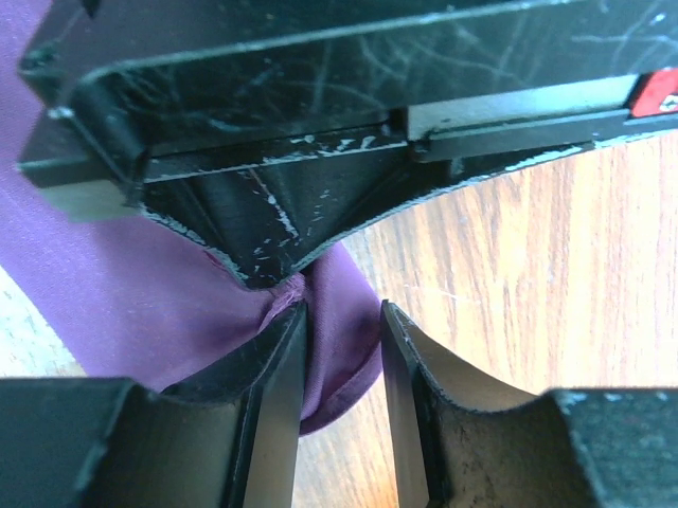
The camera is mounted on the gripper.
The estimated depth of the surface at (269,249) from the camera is 12.0 centimeters.
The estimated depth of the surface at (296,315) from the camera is 12.7 centimeters.
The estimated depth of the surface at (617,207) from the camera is 22.5 centimeters.
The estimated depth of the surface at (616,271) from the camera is 23.7 centimeters.
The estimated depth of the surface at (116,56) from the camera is 4.2 centimeters.
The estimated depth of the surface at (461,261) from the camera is 19.1 centimeters.
